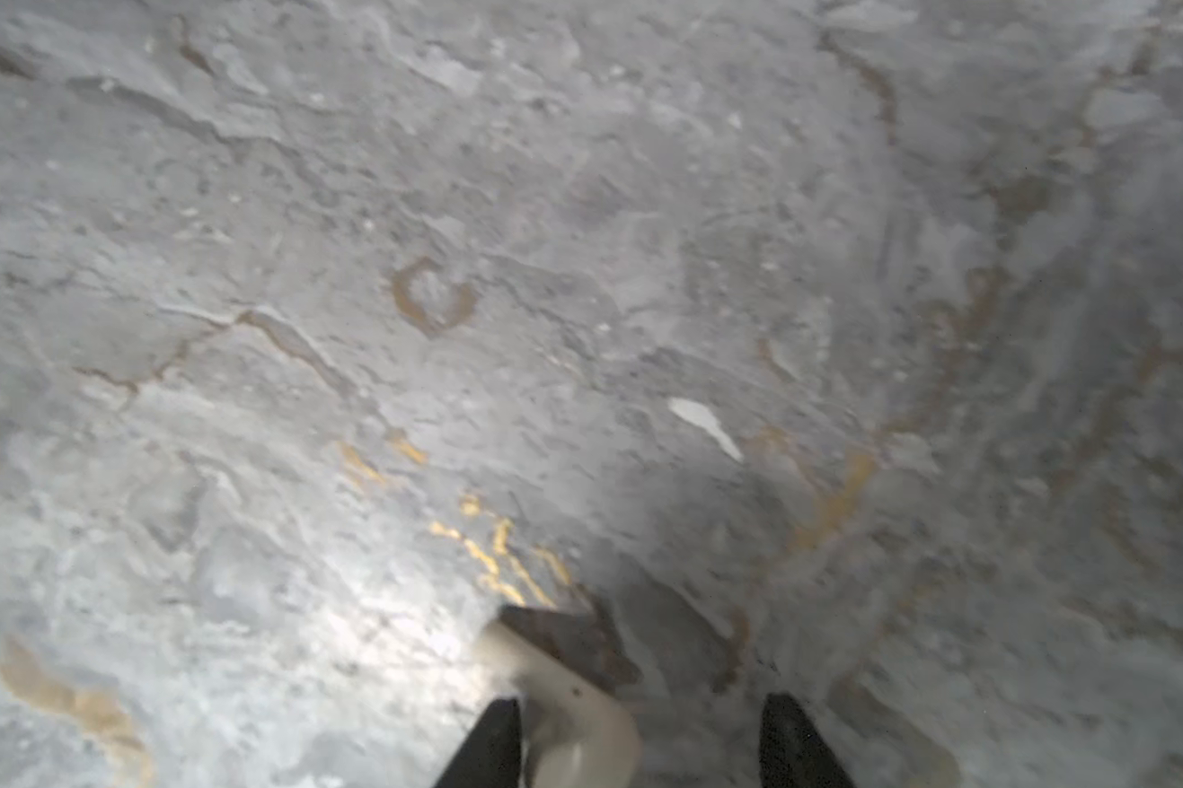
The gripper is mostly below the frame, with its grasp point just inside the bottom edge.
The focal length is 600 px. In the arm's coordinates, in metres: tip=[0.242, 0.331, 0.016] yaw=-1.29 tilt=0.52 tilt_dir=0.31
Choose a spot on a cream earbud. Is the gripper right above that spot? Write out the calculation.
Cream earbud: at (577, 753)
Where the gripper would land: (650, 718)
Gap right in the picture ≈ -0.013 m
Gap up in the picture ≈ -0.005 m
Picture right, in the arm's axes = (cos(yaw), sin(yaw)) = (cos(-1.29), sin(-1.29)) = (0.277, -0.961)
Picture up, in the arm's axes = (-sin(yaw), cos(yaw)) = (0.961, 0.277)
Move = gap right × picture right + gap up × picture up = -0.013 × (0.277, -0.961) + (-0.005) × (0.961, 0.277) = (-0.008, 0.011) m
New position = tip + move = (0.242, 0.331) + (-0.008, 0.011) = (0.234, 0.342) m
Length of the move = √((-0.008)² + 0.011²) = 0.014 m
Lined up (within 0.02 m)? 0.014 < 0.02, so yes
